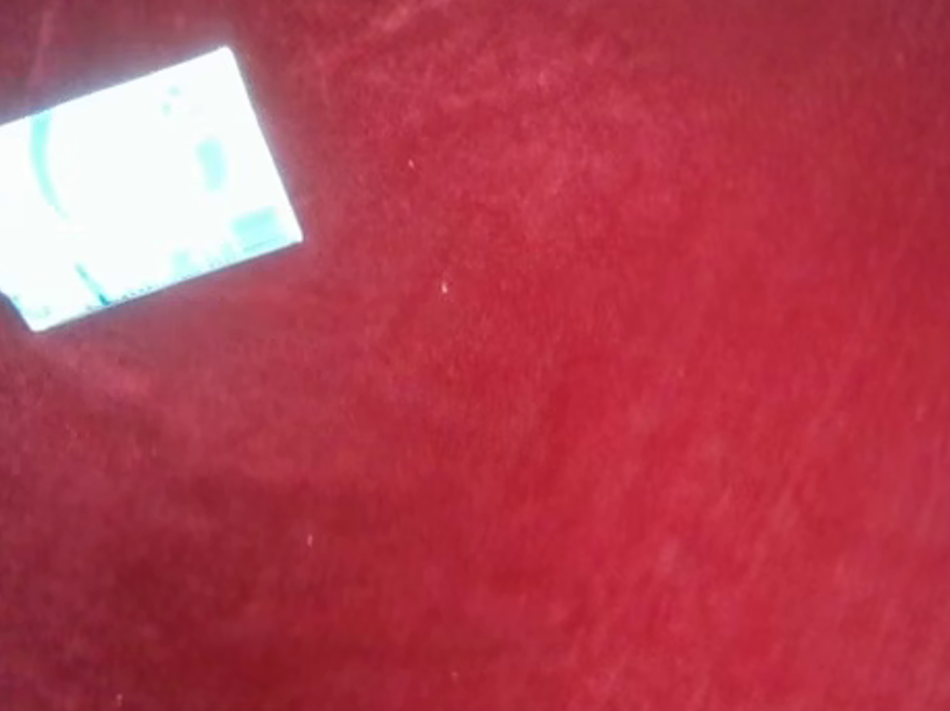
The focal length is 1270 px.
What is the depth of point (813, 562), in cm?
42.9
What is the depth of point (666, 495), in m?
0.44
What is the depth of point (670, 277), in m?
0.48
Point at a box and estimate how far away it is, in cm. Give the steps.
Pixel: (119, 188)
Edges: (88, 94), (157, 292)
Span in the image = sqrt((157 - 88)^2 + (292 - 94)^2) = 210 px
True span: about 7.4 cm
Depth = focal length * true span / span in the image = 1270 * 7.4 / 210 = 44.8 cm
